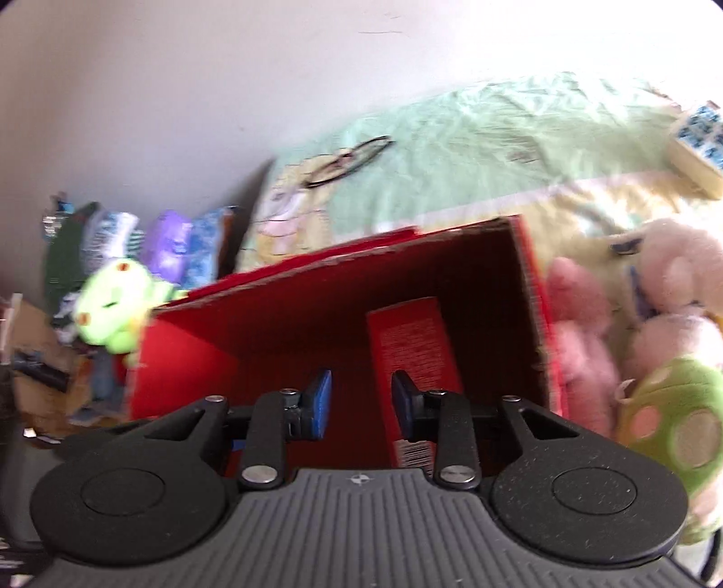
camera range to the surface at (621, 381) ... 0.147 m
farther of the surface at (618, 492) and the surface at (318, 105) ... The surface at (318, 105)
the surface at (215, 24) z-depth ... 0.336 m
